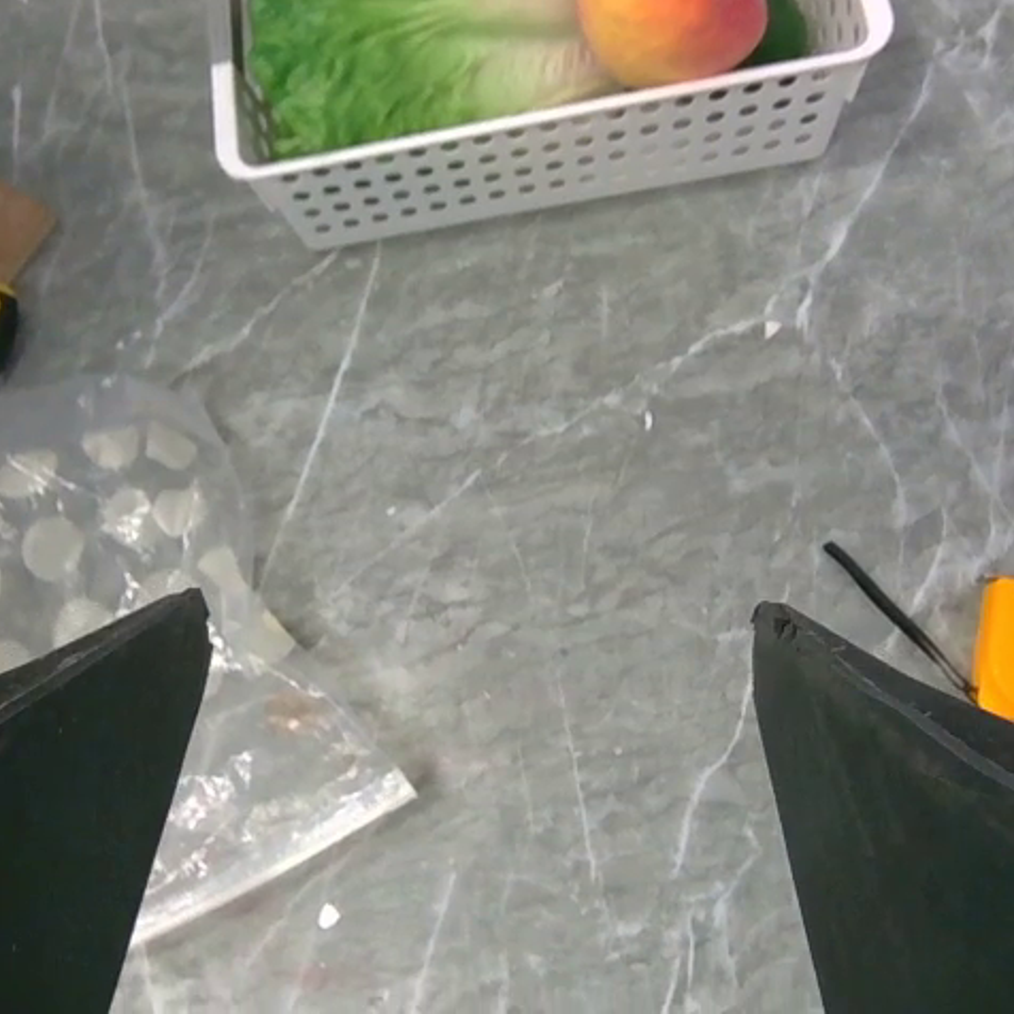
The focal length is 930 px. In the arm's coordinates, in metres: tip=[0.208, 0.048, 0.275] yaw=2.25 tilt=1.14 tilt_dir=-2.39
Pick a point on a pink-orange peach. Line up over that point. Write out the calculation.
Pink-orange peach: pixel (667, 35)
Where the gripper would land: (592, 700)
Offset right in the image ≈ 0.044 m
Offset up in the image ≈ 0.256 m
Image right, in the arm's axes = (cos(yaw), sin(yaw)) = (cos(2.25), sin(2.25)) = (-0.628, 0.778)
Image up, in the arm's axes = (-sin(yaw), cos(yaw)) = (-0.778, -0.628)
Move = offset right × image right + offset up × image up = 0.044 × (-0.628, 0.778) + 0.256 × (-0.778, -0.628) = (-0.227, -0.127) m
Goal = tip + move = (0.208, 0.048) + (-0.227, -0.127) = (-0.019, -0.079) m
Distance to move = √((-0.227)² + (-0.127)²) = 0.260 m
Lined up to begin with (within 0.02 m)? 0.260 ≥ 0.02, so no
